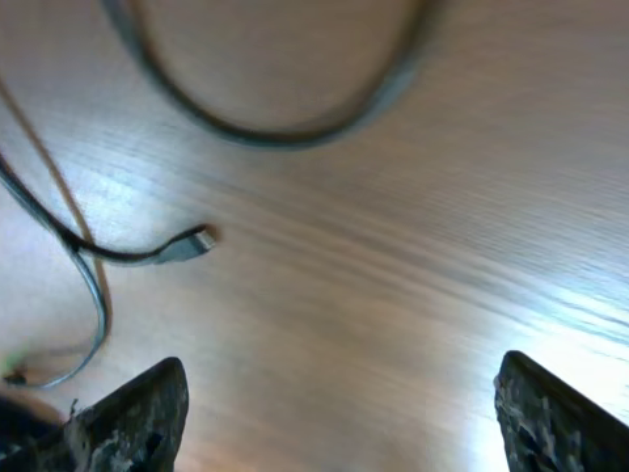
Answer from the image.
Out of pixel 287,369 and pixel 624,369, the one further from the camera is pixel 287,369.
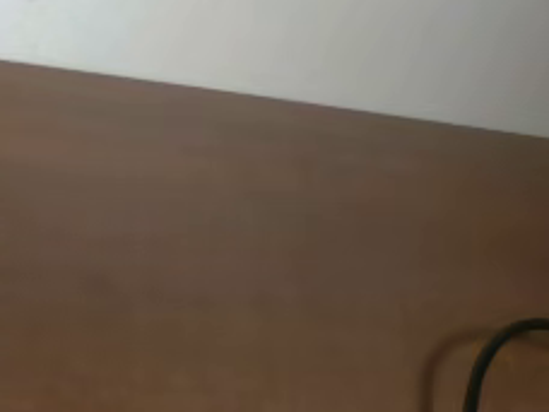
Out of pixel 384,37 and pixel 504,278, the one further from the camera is pixel 384,37.
